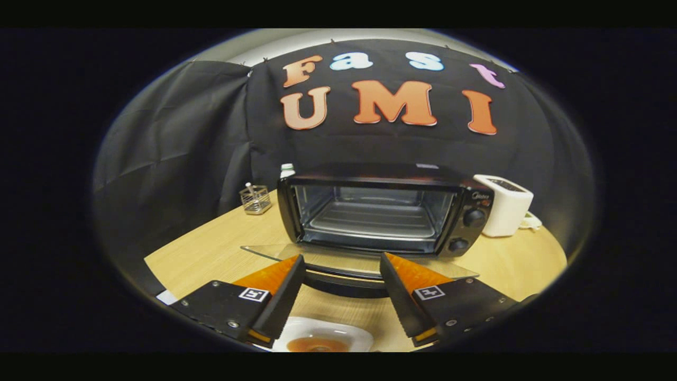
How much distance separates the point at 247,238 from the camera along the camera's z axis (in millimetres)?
380

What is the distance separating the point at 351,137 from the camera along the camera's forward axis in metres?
0.75

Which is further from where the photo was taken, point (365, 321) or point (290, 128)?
point (290, 128)

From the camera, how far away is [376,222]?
1.106 ft

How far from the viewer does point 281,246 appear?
0.35 meters

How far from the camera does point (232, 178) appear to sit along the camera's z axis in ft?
2.80

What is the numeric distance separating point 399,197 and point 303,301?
0.36 m

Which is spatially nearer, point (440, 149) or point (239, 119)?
point (440, 149)

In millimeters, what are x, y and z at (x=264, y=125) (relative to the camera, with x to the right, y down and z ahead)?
(-454, -479, 844)

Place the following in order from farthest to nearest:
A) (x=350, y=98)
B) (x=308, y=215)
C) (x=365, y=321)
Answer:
(x=350, y=98), (x=308, y=215), (x=365, y=321)

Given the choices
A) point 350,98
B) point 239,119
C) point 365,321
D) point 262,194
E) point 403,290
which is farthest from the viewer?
point 239,119

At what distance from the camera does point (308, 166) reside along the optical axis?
0.89m

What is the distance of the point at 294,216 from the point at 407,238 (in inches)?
7.88

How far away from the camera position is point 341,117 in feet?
2.37

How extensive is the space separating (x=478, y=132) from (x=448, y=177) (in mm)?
587

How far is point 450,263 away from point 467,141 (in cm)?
62.7

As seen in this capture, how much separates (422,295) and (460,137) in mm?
774

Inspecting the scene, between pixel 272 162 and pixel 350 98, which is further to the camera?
pixel 272 162

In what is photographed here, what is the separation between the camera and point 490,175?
22.94 inches

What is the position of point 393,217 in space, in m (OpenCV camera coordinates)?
(0.107, 0.049, 0.356)

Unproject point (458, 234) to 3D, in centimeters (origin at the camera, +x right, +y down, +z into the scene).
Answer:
(17.8, 6.5, 22.0)

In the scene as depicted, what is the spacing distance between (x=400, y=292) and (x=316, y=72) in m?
0.99

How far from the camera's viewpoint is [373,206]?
417mm
